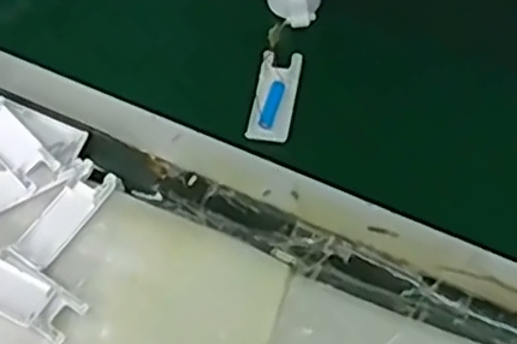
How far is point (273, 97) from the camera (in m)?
0.70
